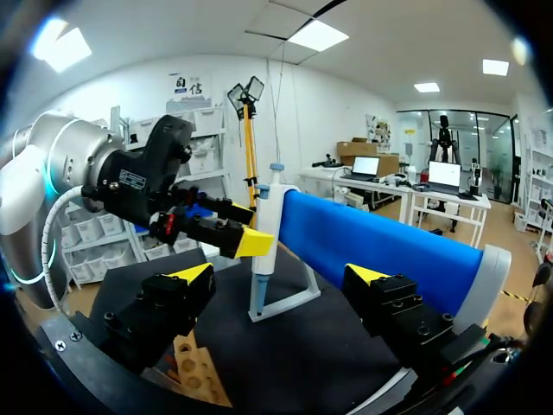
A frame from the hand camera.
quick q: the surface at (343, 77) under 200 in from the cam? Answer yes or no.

yes

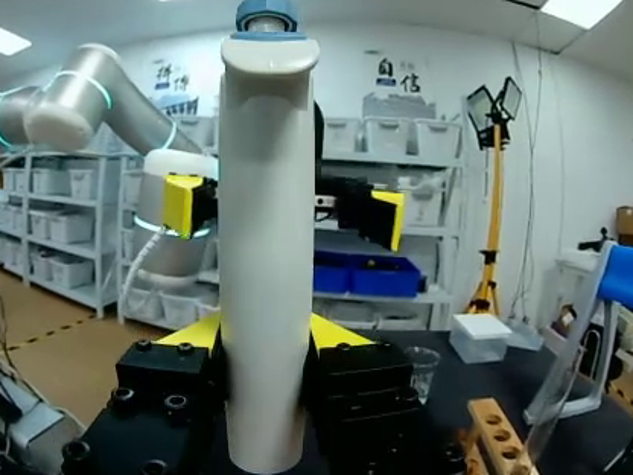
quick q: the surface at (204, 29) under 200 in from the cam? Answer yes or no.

yes

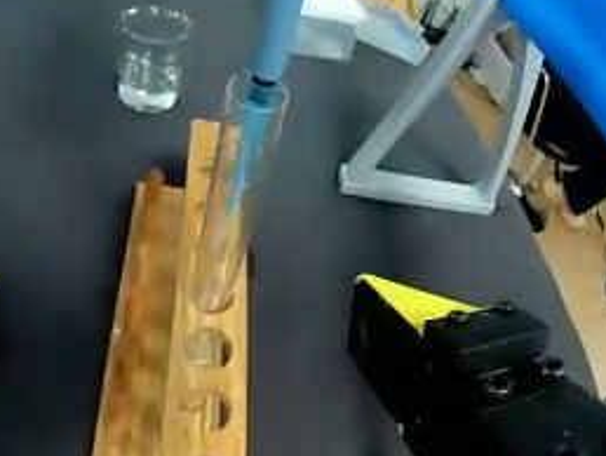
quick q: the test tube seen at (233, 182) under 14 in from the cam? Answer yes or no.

yes

